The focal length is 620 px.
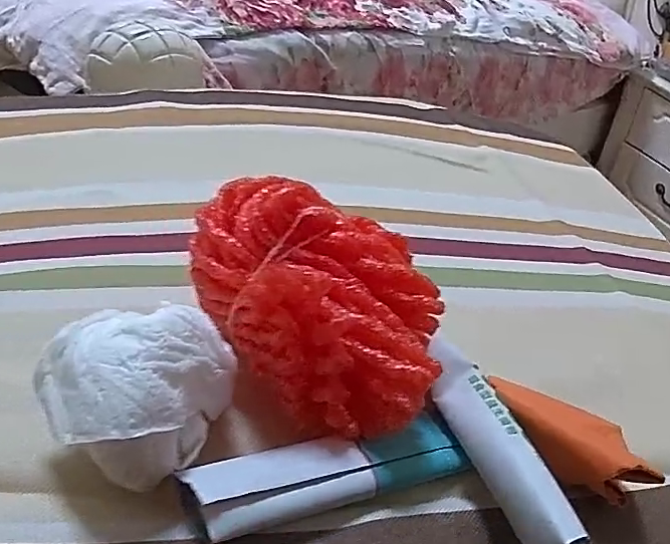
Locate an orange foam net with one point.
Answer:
[313,304]

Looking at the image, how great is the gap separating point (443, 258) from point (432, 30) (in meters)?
0.655

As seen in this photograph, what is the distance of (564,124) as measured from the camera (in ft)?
4.631

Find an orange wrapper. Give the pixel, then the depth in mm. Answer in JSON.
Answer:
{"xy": [585, 445], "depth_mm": 159}

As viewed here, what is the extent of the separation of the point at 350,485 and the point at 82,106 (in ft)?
0.858

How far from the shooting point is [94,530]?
124 millimetres

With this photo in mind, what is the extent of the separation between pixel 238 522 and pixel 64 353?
0.054 m

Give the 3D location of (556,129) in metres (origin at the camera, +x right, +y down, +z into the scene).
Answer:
(0.538, -0.355, 1.383)

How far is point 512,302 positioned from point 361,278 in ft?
0.333

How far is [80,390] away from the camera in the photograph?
12.2cm

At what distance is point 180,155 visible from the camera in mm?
277

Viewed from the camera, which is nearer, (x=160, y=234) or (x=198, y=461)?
(x=198, y=461)

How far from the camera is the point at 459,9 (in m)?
0.914

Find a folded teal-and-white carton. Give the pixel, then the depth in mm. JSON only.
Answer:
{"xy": [313, 480], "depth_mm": 137}

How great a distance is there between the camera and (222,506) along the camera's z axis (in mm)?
125

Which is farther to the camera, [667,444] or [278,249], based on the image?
[667,444]

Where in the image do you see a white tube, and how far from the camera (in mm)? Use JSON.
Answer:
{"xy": [514, 455], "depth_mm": 151}

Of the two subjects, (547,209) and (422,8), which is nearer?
(547,209)

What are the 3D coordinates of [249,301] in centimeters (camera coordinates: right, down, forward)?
(-2.1, 0.7, 14.9)

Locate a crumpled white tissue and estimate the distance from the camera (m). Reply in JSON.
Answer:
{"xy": [133, 394], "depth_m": 0.121}

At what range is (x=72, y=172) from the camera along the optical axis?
0.822 ft

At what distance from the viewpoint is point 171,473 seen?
0.430 feet
